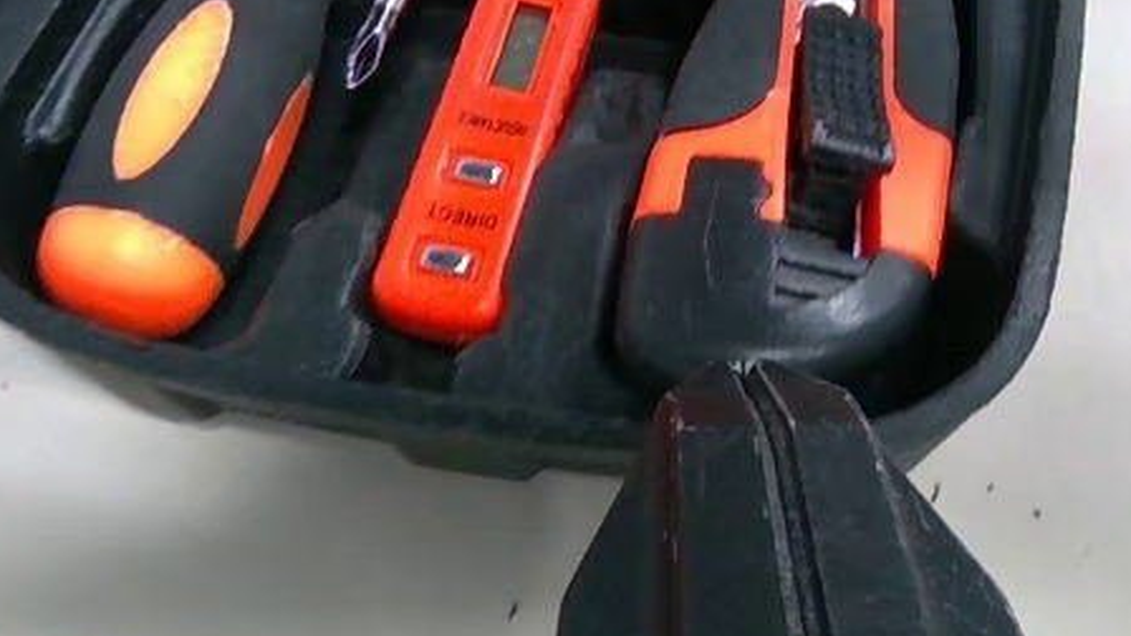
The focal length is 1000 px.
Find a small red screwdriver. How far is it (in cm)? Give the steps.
Position in the image: (498, 87)
Edge pixels: (461, 47), (574, 85)
Apparent span = √((574 - 461)² + (85 - 47)²) = 119 px
Actual span ≈ 1.6 cm
Distance = focal length × actual span / apparent span = 1000 × 1.6 / 119 = 13.4 cm
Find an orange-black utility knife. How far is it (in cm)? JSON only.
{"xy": [917, 165], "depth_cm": 12.2}
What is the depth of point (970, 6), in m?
0.142
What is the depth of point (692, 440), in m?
0.076
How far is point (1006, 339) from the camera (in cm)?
10.8
